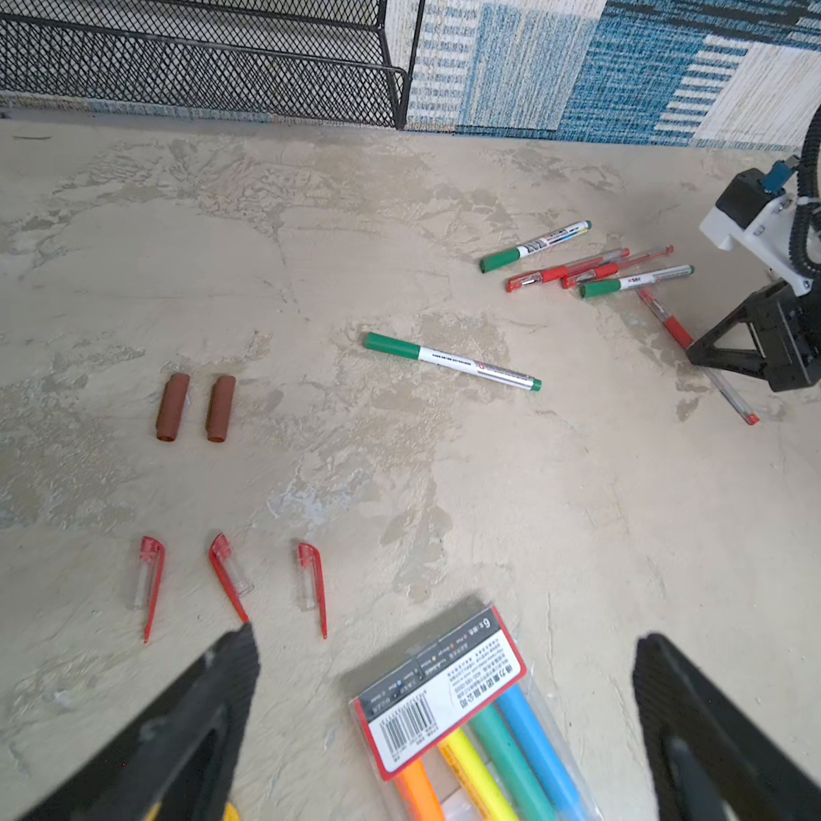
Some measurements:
To center the highlighter pack at [438, 710] on the gripper's axis, what sideways and vertical motion is required? Report lengths in centimeters. Reply in plain English.
=> In its own frame, the gripper should go toward the highlighter pack at [438, 710] by 0.1 cm left and 16.1 cm down.
How far forward, along the gripper's axis, is the highlighter pack at [438, 710] from the tips of the jaws? Report lengths in centimeters. Reply in plain English.
=> Measured along the approach axis, the fingertips are short of the highlighter pack at [438, 710] by 8.7 cm.
